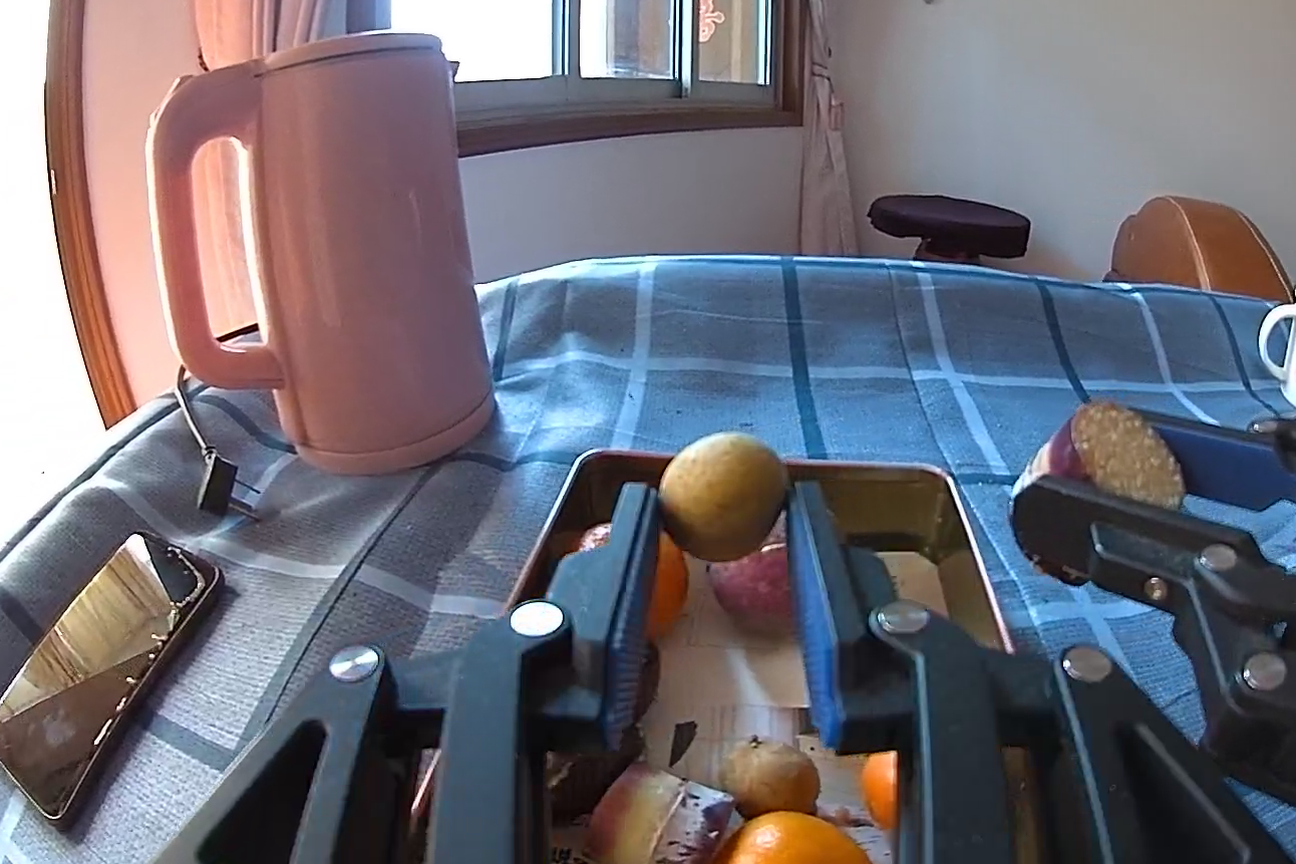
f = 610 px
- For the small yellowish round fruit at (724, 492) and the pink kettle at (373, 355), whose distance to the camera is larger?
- the pink kettle
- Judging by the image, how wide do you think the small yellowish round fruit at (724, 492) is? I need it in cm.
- 2.4cm
